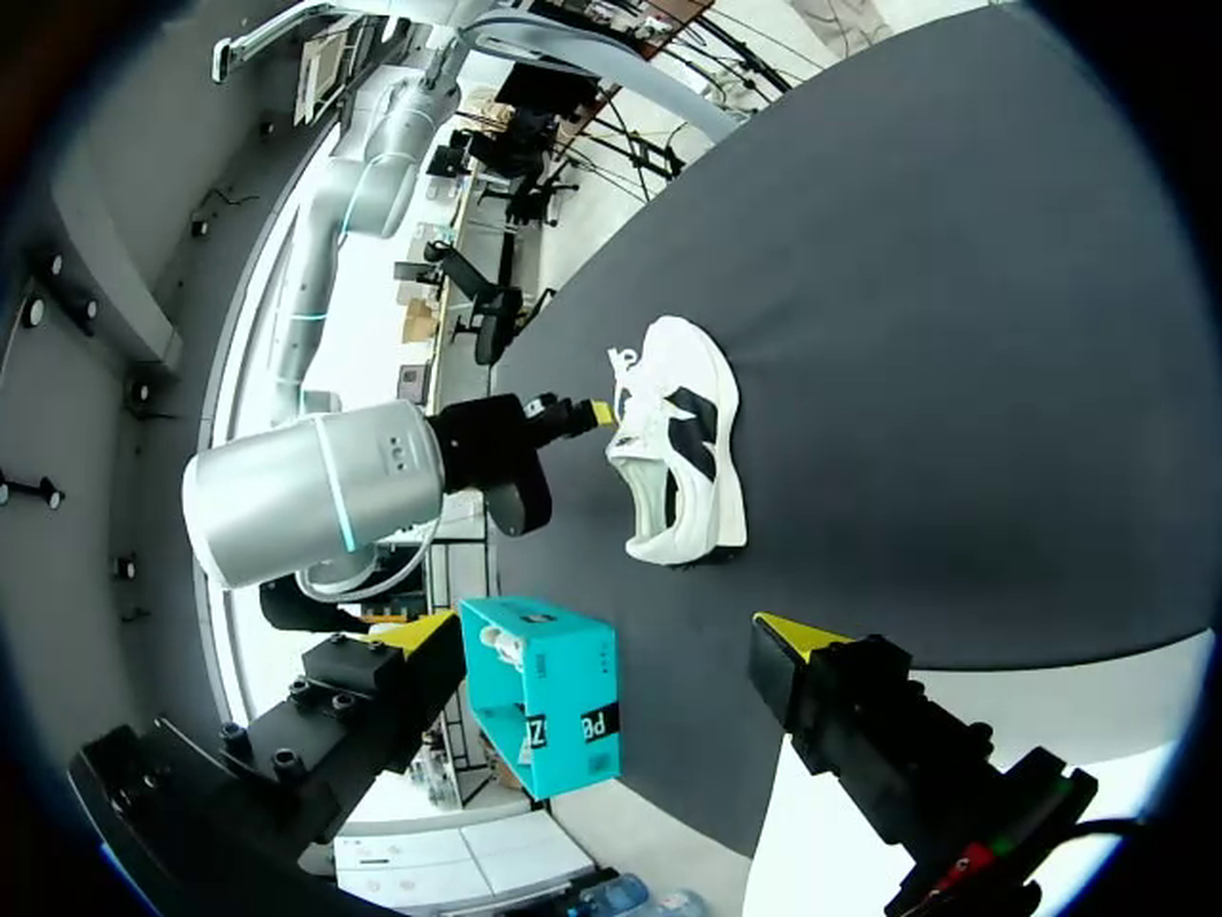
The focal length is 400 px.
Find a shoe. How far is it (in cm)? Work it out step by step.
Location: (676, 396)
Opposite edges: (609, 445), (729, 438)
Span in pixels = sqrt((729 - 609)**2 + (445 - 438)**2) = 120 px
Real span ~ 12.9 cm
Distance = focal length * real span / span in pixels = 400 * 12.9 / 120 = 43.0 cm
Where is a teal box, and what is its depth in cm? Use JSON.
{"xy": [558, 705], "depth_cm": 51.5}
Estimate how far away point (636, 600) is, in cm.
55.4
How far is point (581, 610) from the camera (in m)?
0.68
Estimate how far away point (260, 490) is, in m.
0.17
